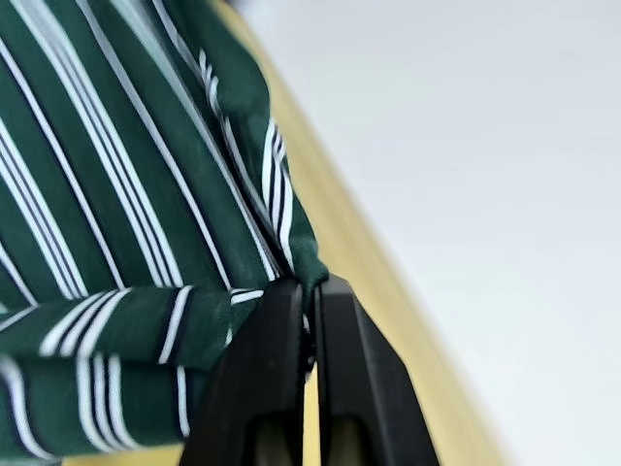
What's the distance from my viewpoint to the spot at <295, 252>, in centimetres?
9.5 cm
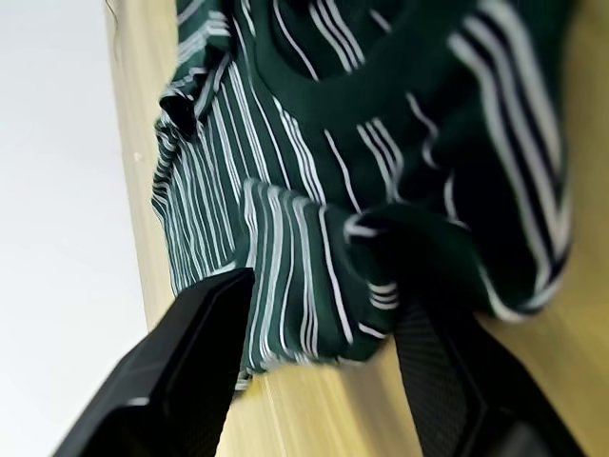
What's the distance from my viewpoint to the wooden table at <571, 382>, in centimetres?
6.3 cm
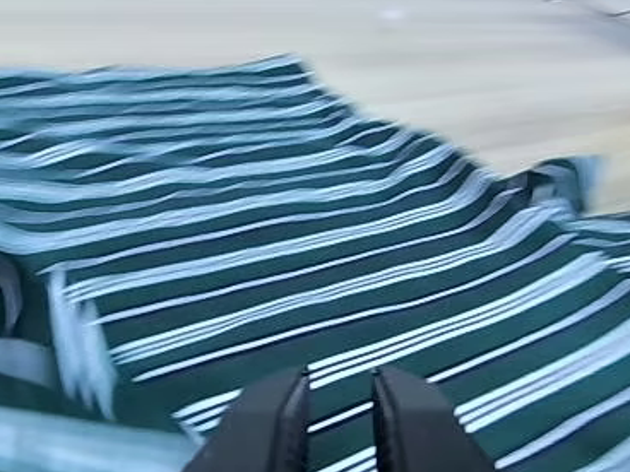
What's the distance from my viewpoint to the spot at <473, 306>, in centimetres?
20.5 cm
